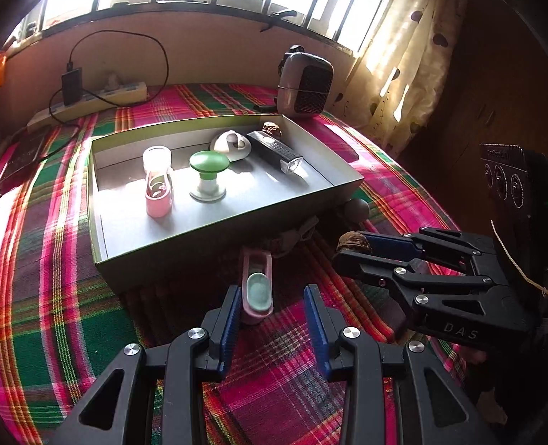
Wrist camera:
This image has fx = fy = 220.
sensor-to-pink case at (x=159, y=193) distance (meters):
0.15
depth at the green-capped knob at (x=209, y=175) (meters):
0.17
distance from the green-capped knob at (x=209, y=175) to the white dish at (x=231, y=144) (meters):
0.07
the box at (x=215, y=239) range from camera (meters):
0.13
the bike light at (x=276, y=151) range from camera (meters):
0.22
the point at (x=256, y=64) rearward offset from the point at (x=344, y=326) (meters):
0.40
